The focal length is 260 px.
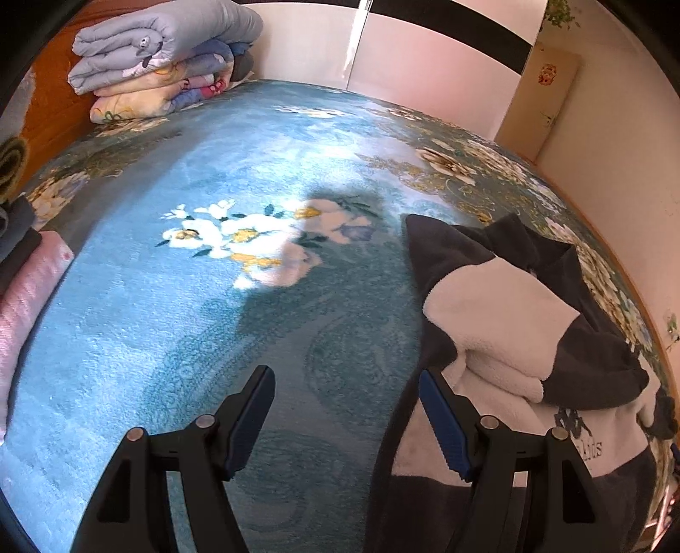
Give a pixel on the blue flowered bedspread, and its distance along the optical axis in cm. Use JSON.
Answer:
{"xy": [212, 306], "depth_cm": 18.7}

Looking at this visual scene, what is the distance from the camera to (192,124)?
0.45 meters

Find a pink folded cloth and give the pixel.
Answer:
(25, 298)

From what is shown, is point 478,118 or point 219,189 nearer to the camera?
point 219,189

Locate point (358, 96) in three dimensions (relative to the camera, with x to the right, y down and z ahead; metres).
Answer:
(0.067, -0.933, 0.939)

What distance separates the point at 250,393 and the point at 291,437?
72mm

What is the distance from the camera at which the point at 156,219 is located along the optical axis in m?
0.23

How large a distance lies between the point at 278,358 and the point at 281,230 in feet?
0.46

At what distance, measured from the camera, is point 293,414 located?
149 millimetres

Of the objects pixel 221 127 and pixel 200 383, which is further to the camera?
pixel 221 127

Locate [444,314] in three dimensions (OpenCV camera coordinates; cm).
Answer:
(7.2, 1.1, 17.7)

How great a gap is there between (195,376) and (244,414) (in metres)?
0.10

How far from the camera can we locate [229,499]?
4.17 inches

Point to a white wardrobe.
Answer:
[425, 51]

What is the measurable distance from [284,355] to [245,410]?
0.318ft

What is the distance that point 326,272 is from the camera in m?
0.23

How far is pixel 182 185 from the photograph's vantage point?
283 millimetres

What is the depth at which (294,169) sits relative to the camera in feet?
1.14

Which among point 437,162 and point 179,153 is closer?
point 179,153

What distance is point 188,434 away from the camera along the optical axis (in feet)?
0.20
